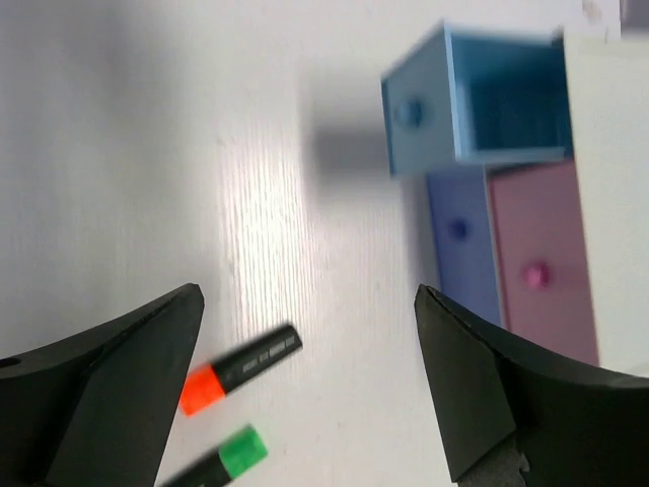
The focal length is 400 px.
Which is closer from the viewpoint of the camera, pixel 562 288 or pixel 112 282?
pixel 562 288

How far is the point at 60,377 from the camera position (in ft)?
0.231

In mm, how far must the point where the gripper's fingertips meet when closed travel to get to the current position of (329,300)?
207

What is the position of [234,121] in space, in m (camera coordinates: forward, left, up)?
(0.328, 0.075, 0.106)

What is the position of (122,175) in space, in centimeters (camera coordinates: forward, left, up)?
(29.9, 15.4, 5.6)

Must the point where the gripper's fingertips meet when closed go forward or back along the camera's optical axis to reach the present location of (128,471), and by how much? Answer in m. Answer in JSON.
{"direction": "back", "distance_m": 0.054}

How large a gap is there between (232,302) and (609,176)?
28.2 centimetres

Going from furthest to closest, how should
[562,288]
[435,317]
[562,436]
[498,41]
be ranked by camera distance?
[562,288]
[498,41]
[435,317]
[562,436]

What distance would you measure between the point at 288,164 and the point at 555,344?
0.811ft

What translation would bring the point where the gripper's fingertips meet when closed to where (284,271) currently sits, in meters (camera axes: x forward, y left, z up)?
(0.191, 0.028, -0.002)

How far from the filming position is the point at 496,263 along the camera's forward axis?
1.044 feet

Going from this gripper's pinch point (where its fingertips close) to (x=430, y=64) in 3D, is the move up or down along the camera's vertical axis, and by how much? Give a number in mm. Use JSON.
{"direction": "up", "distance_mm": 124}

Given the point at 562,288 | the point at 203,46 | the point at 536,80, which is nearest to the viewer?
the point at 562,288

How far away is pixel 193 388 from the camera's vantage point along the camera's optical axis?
301 millimetres

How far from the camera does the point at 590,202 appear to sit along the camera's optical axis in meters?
0.243

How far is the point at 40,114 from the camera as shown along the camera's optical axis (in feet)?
0.923

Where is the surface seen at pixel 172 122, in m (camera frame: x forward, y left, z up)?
(0.312, 0.120, 0.100)

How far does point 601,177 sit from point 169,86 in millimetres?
314

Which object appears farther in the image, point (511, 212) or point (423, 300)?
point (511, 212)

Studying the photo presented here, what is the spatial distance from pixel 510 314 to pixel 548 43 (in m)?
0.192

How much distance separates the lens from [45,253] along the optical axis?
0.923 feet

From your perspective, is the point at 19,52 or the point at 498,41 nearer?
the point at 498,41

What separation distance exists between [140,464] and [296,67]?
0.327 m

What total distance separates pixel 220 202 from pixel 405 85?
167mm

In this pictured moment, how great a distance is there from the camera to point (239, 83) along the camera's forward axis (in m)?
0.330

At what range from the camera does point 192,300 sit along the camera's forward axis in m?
0.139

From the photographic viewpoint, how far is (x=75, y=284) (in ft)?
0.943
